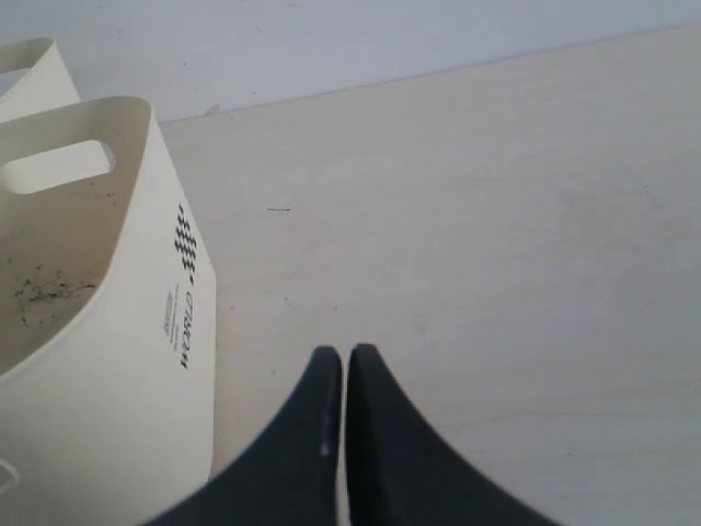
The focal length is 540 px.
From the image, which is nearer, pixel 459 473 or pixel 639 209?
pixel 459 473

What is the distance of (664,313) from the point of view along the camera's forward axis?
311mm

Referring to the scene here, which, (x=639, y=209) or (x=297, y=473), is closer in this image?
(x=297, y=473)

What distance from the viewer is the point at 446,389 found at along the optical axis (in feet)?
0.985

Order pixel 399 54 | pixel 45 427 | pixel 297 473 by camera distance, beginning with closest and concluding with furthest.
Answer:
pixel 297 473 < pixel 45 427 < pixel 399 54

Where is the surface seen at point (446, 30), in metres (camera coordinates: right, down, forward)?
(0.109, -0.235, 0.608)

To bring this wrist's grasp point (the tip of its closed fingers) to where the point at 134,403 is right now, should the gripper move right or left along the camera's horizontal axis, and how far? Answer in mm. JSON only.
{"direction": "left", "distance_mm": 83}

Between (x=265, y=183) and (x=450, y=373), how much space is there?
10.98 inches

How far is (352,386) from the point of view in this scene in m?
0.101

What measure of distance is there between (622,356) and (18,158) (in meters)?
0.397

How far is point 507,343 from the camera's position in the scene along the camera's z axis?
0.316 meters

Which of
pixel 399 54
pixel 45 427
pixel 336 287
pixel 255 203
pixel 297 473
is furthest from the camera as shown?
pixel 399 54

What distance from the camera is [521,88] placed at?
22.02 inches

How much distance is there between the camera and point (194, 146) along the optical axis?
0.609 metres

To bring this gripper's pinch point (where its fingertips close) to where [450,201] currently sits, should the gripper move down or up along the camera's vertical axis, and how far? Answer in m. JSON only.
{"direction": "up", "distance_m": 0.063}

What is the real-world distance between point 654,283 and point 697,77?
11.36 inches

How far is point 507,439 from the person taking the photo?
27.1 centimetres

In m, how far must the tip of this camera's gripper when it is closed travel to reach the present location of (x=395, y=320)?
0.230

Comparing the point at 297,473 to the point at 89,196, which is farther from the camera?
the point at 89,196

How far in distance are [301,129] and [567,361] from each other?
0.383 meters

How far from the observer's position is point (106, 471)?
0.666 ft

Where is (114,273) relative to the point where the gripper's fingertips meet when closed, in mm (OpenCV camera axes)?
(-90, -19, 89)

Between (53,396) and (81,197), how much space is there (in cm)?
25.1

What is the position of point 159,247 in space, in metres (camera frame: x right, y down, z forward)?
(-0.096, 0.003, 0.274)

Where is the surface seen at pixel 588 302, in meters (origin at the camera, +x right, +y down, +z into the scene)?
(0.144, 0.038, 0.327)

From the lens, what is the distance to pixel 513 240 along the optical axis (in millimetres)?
383

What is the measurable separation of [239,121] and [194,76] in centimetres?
7.9
